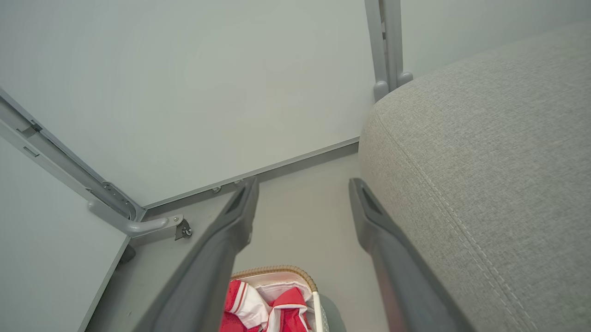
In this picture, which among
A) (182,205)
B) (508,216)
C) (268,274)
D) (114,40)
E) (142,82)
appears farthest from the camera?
(182,205)

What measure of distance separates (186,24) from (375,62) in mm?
468

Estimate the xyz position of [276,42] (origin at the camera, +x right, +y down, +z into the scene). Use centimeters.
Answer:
(-4.5, -29.6, 54.6)

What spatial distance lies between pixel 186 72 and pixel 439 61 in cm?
66.6

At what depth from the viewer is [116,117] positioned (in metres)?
0.633

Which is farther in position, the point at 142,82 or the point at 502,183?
the point at 142,82

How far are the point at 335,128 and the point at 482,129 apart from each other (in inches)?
19.18

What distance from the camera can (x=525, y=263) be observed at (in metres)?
0.153

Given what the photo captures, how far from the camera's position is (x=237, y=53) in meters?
0.555

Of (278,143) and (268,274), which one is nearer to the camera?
(268,274)

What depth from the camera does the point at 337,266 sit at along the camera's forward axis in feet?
1.741

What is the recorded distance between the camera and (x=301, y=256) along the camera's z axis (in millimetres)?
582

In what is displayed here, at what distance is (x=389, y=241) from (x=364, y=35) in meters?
0.602

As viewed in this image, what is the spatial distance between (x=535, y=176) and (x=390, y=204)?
142mm

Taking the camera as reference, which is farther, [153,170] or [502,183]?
[153,170]

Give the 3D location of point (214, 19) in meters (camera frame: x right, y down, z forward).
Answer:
(-0.182, -0.329, 0.505)

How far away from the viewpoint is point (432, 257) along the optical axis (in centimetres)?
21.6

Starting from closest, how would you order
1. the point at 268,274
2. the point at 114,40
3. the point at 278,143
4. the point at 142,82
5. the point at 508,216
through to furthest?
1. the point at 508,216
2. the point at 268,274
3. the point at 114,40
4. the point at 142,82
5. the point at 278,143

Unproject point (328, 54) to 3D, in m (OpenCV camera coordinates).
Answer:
(0.084, -0.278, 0.571)

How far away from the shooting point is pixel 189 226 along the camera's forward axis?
775 millimetres

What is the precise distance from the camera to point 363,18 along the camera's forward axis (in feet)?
1.730

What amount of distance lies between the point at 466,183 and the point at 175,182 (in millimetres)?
832

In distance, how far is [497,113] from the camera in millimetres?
236
